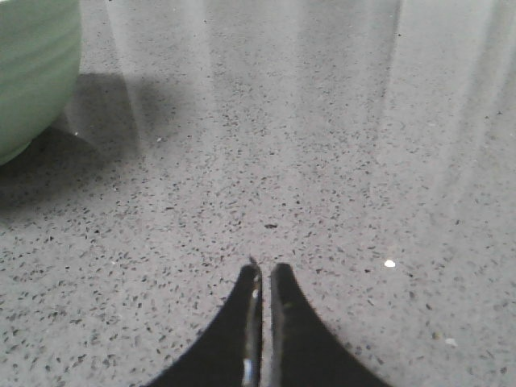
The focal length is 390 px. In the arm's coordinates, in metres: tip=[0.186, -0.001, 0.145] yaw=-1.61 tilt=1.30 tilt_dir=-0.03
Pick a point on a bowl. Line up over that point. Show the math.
Bowl: at (40, 30)
Spot straight below the gripper: (269, 359)
Error right in the picture ≈ -0.099 m
Error up in the picture ≈ 0.123 m
Picture right, in the arm's axes = (cos(yaw), sin(yaw)) = (cos(-1.61), sin(-1.61)) = (-0.039, -0.999)
Picture up, in the arm's axes = (-sin(yaw), cos(yaw)) = (0.999, -0.039)
Move = error right × picture right + error up × picture up = -0.099 × (-0.039, -0.999) + 0.123 × (0.999, -0.039) = (0.127, 0.094) m
New position = tip + move = (0.186, -0.001) + (0.127, 0.094) = (0.313, 0.093) m
Distance to move = √(0.127² + 0.094²) = 0.158 m
Lined up before the move (within 0.02 m)? 0.158 ≥ 0.02, so no
